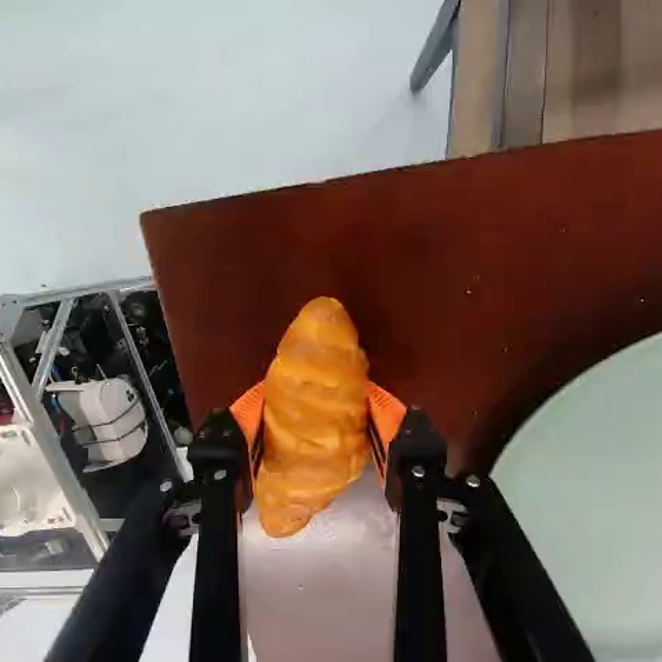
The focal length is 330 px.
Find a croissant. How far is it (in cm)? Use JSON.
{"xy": [317, 375], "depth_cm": 15.5}
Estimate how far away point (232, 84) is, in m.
0.775
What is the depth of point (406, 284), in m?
0.175
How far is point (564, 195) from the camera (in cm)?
15.6
